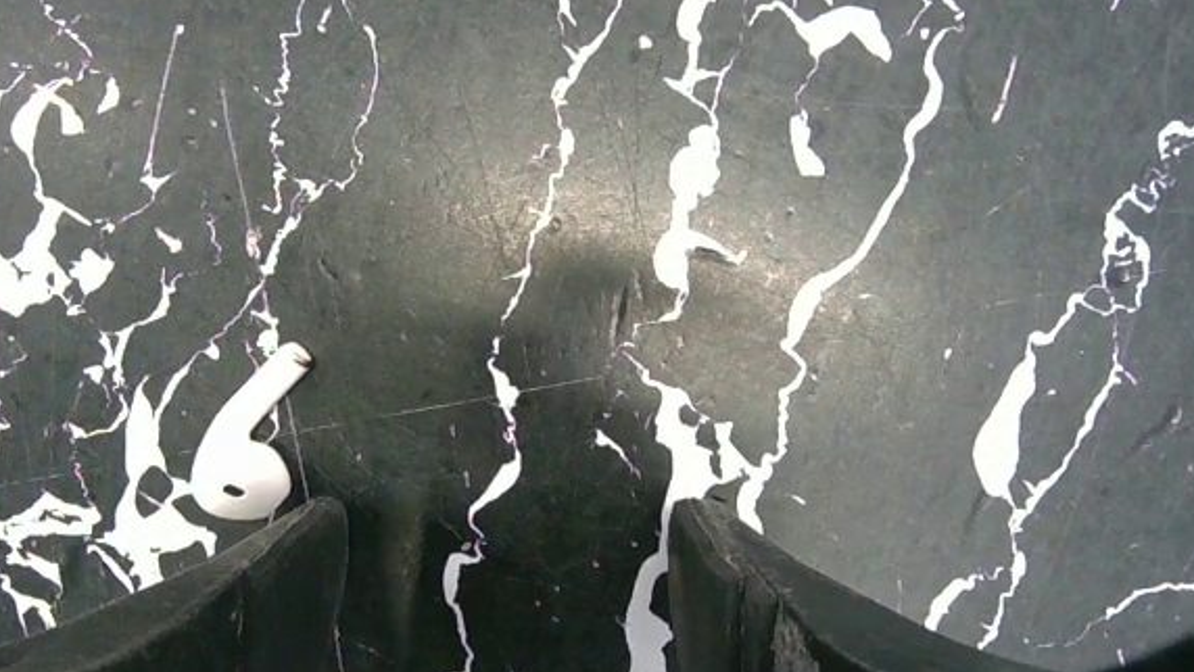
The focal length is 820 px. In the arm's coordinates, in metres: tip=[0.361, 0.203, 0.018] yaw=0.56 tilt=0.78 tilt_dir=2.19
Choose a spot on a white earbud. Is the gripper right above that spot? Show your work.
White earbud: at (241, 474)
Going straight down, the gripper lands at: (507, 509)
Gap right in the picture: about -0.047 m
Gap up in the picture: about 0.007 m
Picture right, in the arm's axes = (cos(yaw), sin(yaw)) = (cos(0.56), sin(0.56)) = (0.847, 0.531)
Picture up, in the arm's axes = (-sin(yaw), cos(yaw)) = (-0.531, 0.847)
Move = gap right * picture right + gap up * picture up = -0.047 * (0.847, 0.531) + 0.007 * (-0.531, 0.847) = (-0.044, -0.019) m
New position = tip + move = (0.361, 0.203) + (-0.044, -0.019) = (0.317, 0.184) m
Distance to move = sqrt((-0.044)^2 + (-0.019)^2) = 0.048 m
Lined up (within 0.02 m)? 0.048 >= 0.02, so no
